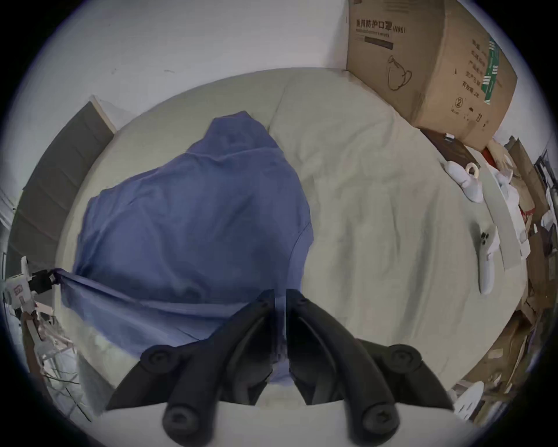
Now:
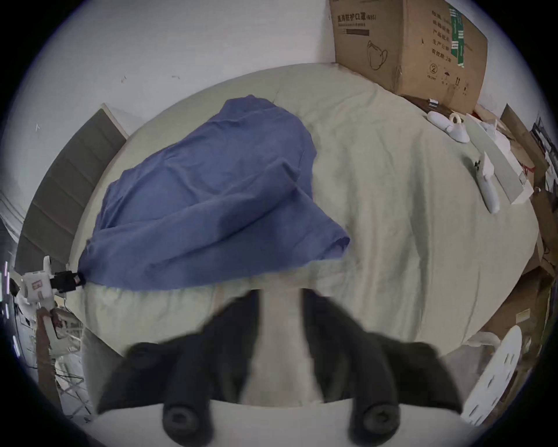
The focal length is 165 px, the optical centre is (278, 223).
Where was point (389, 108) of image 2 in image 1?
[406, 151]
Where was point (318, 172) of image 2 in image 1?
[312, 263]
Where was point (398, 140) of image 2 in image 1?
[411, 210]
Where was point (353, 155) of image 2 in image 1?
[357, 239]
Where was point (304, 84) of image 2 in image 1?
[309, 100]
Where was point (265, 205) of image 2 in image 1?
hidden
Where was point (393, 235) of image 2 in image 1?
hidden
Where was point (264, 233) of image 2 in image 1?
hidden
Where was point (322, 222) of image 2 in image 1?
hidden
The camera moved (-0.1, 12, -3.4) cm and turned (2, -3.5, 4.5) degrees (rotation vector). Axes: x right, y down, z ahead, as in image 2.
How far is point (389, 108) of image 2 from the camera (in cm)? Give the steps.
In image 1: (406, 151)
Lens distortion: too large to triangulate
Depth: about 28.1 cm
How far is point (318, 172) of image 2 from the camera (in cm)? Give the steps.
In image 1: (312, 263)
Lens distortion: small
Without the rotation = (312, 263) rotated by (-2, 3.5, -4.5) degrees = (326, 267)
Parallax in y = 267 - 172 = 95 px
Pixels from centre = 267 - 223 = 44 px
Depth = (focal length * move down - pixels from centre * move ahead) / parallax = (165 * 12 - 44 * (-3.4)) / 95 = (1980 - (-149.6)) / 95 = 2129.6 / 95 = 22.4 cm
